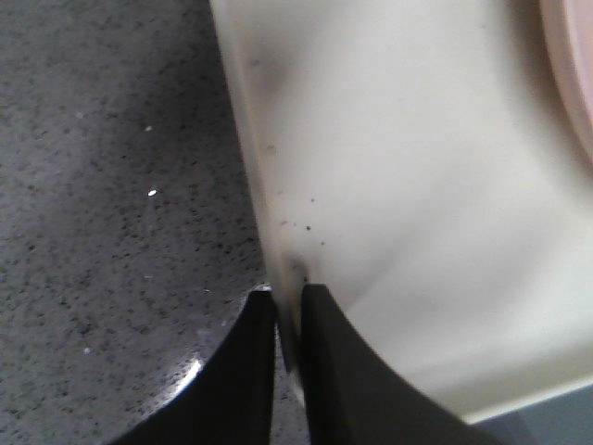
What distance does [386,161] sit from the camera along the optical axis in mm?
129

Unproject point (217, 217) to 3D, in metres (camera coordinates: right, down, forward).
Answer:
(-0.029, 0.006, 0.191)

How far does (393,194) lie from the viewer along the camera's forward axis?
0.425 feet

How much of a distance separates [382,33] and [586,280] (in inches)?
3.78

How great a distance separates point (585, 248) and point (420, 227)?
53 mm

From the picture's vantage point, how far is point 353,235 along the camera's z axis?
0.128 metres

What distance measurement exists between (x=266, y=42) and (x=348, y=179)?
0.049 metres

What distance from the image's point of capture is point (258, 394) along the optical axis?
2.82 inches

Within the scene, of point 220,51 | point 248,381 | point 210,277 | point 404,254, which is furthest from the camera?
point 210,277

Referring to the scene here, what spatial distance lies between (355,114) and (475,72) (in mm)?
38

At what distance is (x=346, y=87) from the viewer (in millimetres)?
131

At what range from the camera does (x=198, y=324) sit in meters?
0.199

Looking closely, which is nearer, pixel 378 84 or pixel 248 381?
pixel 248 381

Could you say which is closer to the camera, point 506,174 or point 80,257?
point 506,174

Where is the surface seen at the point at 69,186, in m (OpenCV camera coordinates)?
(-0.094, -0.007, 0.201)

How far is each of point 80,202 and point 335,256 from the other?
128 millimetres

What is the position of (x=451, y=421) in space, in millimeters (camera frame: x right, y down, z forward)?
(23, 30, 64)

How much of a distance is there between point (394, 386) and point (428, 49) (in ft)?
0.314

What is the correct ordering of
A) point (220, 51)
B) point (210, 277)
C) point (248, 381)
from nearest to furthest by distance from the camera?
point (248, 381) < point (220, 51) < point (210, 277)

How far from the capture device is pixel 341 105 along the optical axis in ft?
0.425

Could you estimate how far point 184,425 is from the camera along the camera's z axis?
62 mm

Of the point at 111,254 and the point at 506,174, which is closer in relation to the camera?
the point at 506,174

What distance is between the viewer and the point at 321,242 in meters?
0.127
